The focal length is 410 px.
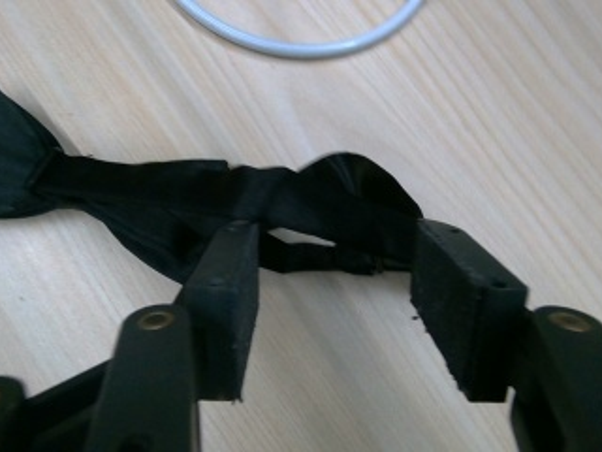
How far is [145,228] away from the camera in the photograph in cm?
13.7

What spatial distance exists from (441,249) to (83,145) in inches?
5.39

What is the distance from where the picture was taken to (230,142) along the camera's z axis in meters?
0.164

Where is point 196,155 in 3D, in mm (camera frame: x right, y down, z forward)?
(-41, -28, 161)

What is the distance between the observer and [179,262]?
13.8 cm

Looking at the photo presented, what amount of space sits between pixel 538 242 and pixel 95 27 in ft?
0.676

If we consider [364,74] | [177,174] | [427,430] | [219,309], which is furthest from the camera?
[364,74]

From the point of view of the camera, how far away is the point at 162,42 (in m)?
0.167

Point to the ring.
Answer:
(298, 49)

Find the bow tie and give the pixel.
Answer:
[136,189]

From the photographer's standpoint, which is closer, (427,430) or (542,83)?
(427,430)

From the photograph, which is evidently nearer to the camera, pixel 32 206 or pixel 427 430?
pixel 32 206

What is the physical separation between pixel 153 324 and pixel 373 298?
0.109 meters

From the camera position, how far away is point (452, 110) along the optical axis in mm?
181

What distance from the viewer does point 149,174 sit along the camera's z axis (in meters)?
0.137

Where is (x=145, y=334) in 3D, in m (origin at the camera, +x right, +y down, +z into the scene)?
(-0.025, 0.017, 0.064)

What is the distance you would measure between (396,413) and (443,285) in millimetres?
92

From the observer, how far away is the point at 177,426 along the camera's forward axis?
48 millimetres

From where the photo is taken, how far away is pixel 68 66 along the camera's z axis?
0.160 metres
